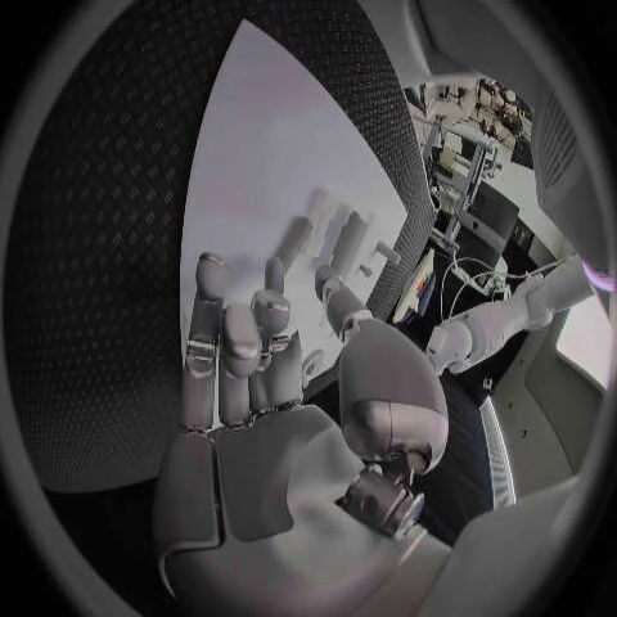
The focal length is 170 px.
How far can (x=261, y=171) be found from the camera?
0.11 m

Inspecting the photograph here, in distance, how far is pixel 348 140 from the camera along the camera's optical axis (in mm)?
139

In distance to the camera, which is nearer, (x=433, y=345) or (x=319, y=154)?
(x=319, y=154)

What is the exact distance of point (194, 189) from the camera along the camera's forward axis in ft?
0.29

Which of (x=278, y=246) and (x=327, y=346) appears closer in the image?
(x=278, y=246)

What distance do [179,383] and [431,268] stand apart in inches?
68.79

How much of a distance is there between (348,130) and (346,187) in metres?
0.05

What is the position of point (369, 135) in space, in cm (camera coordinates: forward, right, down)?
(15.3, 7.6, -15.9)

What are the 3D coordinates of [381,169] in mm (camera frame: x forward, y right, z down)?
(187, 103, -147)

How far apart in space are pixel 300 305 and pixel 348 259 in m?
0.08

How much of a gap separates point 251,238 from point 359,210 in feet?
0.47

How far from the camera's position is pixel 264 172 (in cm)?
11.3

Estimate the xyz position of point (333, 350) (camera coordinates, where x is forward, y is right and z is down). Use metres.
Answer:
(0.418, 0.075, 0.084)

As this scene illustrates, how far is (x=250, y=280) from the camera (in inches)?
6.14

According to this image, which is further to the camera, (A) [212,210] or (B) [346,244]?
(B) [346,244]

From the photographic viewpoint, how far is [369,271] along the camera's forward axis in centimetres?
25.8

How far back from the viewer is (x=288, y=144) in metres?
0.11

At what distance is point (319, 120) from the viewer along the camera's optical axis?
0.11 meters

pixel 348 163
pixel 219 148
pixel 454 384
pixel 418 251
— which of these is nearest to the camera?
pixel 219 148

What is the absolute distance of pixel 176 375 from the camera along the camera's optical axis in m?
0.15

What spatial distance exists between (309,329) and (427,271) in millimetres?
1468

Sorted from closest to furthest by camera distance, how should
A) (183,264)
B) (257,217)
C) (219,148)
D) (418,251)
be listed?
(219,148)
(183,264)
(257,217)
(418,251)

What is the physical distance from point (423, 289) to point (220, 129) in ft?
6.05
